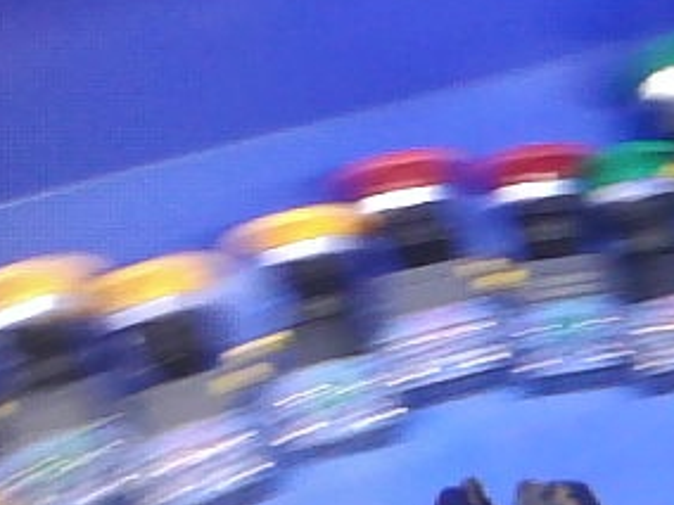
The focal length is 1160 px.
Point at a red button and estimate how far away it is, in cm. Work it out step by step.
Position in the image: (407, 169)
Opposite edges: (337, 182), (456, 162)
Span in pixels = sqrt((456 - 337)^2 + (182 - 162)^2) = 121 px
Actual span: about 3.8 cm
Distance = focal length * actual span / span in pixels = 1160 * 3.8 / 121 = 36.4 cm
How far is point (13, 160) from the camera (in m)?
0.366
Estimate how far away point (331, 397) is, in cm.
34.2
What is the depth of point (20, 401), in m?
0.333
